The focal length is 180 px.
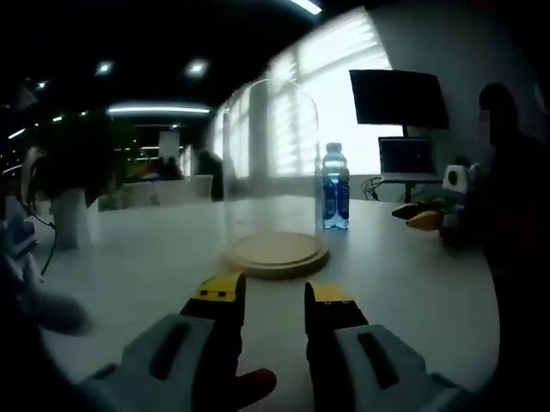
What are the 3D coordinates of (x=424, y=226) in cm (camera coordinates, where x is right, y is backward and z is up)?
(21.3, -20.6, -3.5)

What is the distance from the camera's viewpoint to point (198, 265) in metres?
0.28

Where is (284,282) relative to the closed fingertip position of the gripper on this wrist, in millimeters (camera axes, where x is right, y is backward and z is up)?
(7, -99, -55)

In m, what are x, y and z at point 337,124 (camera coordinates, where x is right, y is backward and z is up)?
(0.546, -1.586, 0.744)

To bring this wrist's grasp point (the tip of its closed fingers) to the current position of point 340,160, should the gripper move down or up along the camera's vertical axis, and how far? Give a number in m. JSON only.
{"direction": "up", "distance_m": 0.154}

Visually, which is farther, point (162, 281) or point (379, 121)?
point (379, 121)

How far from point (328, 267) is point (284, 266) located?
0.08 metres

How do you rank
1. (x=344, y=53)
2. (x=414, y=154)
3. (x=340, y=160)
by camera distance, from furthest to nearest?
(x=344, y=53) → (x=414, y=154) → (x=340, y=160)

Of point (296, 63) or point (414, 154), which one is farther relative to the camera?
point (296, 63)

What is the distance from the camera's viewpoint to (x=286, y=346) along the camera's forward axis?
0.12 m

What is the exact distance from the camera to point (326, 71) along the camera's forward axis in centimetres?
154.4

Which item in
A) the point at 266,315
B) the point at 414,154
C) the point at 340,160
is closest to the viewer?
the point at 266,315

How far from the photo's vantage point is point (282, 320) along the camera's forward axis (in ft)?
0.50

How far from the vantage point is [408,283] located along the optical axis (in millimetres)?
178

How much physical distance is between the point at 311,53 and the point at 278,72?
608 millimetres

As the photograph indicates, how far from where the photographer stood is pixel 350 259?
0.28 meters

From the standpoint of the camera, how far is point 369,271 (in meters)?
0.23

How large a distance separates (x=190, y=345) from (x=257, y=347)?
95 millimetres

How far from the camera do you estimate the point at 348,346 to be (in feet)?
0.17

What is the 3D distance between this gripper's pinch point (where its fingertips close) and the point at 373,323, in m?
0.11

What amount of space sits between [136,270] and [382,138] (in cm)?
129.8

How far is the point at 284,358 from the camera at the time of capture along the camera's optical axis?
0.335ft

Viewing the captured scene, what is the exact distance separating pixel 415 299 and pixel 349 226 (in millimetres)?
352

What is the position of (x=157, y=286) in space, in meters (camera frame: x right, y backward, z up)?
(-0.173, -0.194, -0.118)

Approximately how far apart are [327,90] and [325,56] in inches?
19.06

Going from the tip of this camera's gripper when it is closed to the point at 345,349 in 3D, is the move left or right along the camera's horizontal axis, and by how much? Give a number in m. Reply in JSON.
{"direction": "right", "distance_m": 0.027}

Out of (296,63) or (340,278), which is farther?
(296,63)
